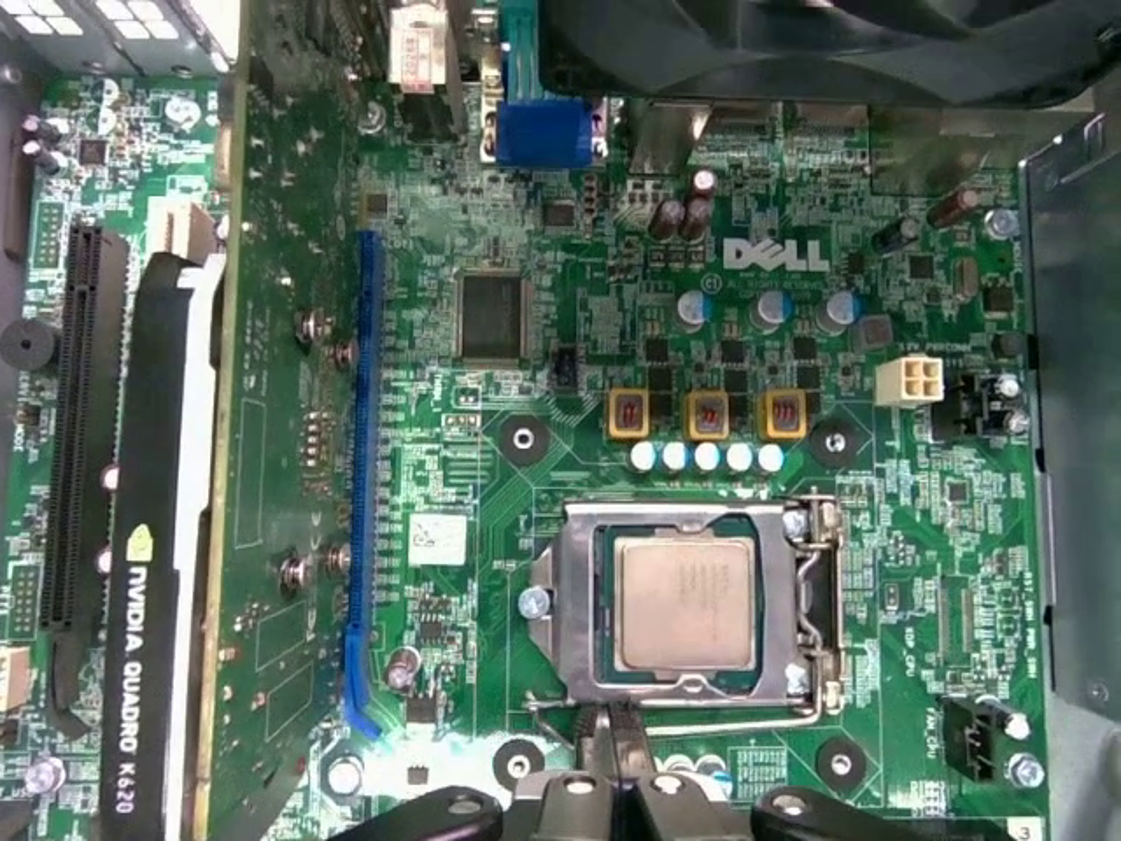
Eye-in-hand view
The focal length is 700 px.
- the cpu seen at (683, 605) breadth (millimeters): 31
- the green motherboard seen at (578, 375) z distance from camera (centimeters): 17
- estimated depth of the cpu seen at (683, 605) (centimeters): 16
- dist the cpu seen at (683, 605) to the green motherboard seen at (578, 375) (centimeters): 6
